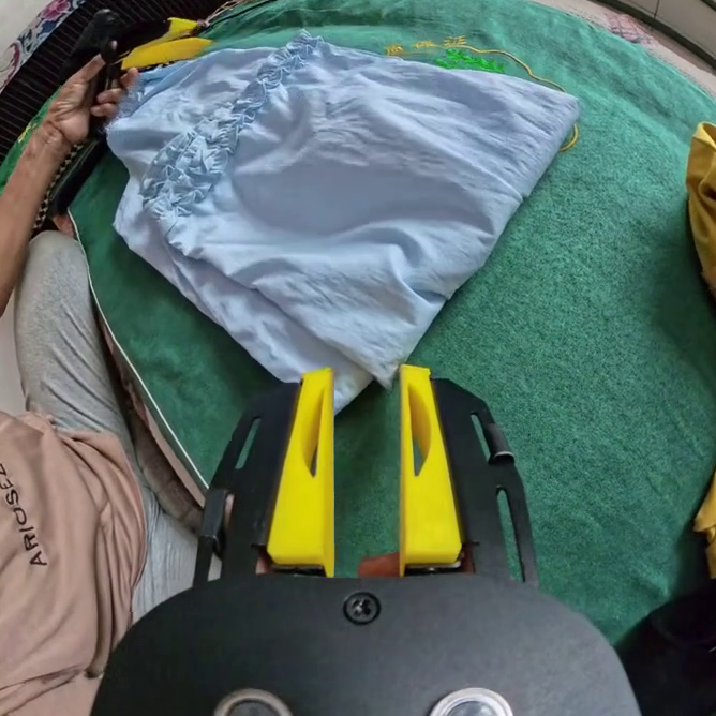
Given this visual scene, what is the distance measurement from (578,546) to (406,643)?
22.6cm

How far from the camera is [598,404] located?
0.181 m

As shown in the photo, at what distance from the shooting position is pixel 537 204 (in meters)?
0.222

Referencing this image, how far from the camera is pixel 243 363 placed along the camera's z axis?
0.928 feet

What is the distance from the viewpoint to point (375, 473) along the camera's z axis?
22.5 cm

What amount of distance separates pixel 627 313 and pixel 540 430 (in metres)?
0.122

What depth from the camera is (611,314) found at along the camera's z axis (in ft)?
0.616

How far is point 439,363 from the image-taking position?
227 mm

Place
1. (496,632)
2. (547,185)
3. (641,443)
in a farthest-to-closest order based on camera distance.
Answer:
(547,185) > (641,443) > (496,632)

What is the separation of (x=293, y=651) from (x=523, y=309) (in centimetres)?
24.3

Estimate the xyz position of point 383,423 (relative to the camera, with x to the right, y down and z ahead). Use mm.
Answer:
(19, 51, 230)

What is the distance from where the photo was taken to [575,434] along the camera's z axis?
183mm

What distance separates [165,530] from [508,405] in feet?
1.892

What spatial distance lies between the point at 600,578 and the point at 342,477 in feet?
0.772

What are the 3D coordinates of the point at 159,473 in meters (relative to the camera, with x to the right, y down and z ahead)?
(-0.398, 0.219, 0.503)

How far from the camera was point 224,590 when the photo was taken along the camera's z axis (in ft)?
0.145

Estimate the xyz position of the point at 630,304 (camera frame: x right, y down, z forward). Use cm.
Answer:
(21.8, -4.8, 18.3)

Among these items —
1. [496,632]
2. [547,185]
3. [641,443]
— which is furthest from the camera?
[547,185]

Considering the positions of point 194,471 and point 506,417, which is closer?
point 506,417

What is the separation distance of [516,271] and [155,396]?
0.397 metres

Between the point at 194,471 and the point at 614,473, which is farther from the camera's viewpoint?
the point at 194,471

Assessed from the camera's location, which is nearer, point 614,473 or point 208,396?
point 614,473

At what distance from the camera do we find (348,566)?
21.6 centimetres
